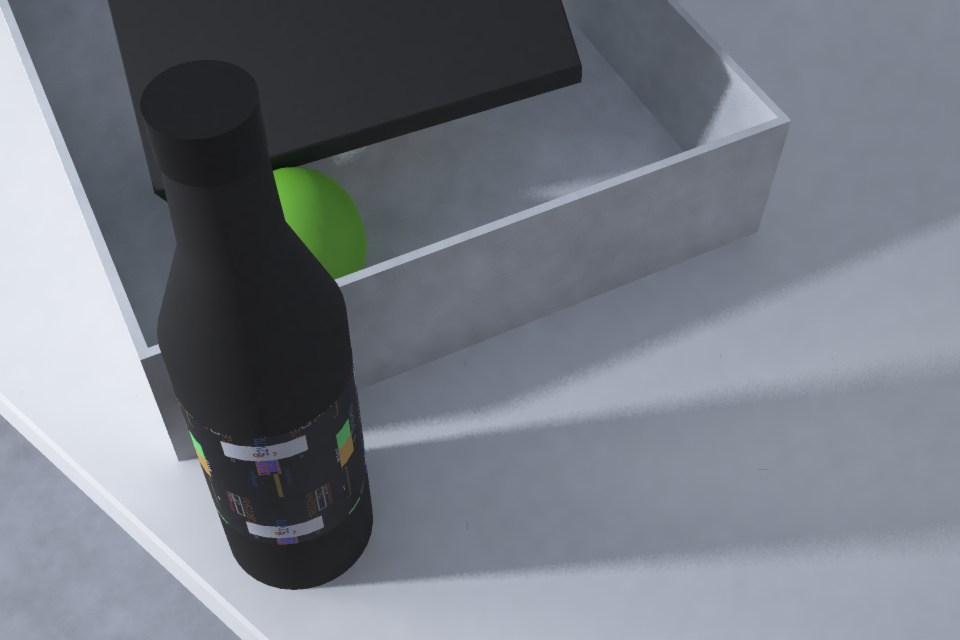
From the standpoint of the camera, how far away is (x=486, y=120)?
622mm

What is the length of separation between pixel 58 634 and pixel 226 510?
985 mm

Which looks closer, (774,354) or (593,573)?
(593,573)

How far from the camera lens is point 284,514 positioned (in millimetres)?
411

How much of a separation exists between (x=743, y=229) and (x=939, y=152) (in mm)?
131

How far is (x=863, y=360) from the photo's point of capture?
0.533m

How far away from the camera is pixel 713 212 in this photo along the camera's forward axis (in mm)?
547

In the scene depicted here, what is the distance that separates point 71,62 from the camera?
647 millimetres

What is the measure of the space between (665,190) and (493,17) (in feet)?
0.354

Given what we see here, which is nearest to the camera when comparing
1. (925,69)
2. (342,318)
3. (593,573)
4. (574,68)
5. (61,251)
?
(342,318)

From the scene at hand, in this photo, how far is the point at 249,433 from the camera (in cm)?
36.7

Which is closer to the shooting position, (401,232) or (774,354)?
(774,354)

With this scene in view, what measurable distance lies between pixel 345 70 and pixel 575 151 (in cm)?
14.7

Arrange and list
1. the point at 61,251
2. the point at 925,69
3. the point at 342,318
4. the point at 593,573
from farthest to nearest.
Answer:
the point at 925,69
the point at 61,251
the point at 593,573
the point at 342,318

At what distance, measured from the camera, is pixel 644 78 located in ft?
2.036

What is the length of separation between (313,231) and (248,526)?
13.5cm

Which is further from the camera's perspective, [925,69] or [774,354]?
[925,69]

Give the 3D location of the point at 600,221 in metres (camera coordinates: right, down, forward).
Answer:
(0.053, -0.043, 0.509)

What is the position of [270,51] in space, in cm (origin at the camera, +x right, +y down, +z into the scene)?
(-9.4, -12.0, 51.7)

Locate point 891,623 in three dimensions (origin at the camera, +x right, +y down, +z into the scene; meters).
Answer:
(0.162, 0.119, 0.455)

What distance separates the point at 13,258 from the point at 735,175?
0.348 meters

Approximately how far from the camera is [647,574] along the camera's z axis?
1.531ft

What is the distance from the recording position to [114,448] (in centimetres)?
49.9
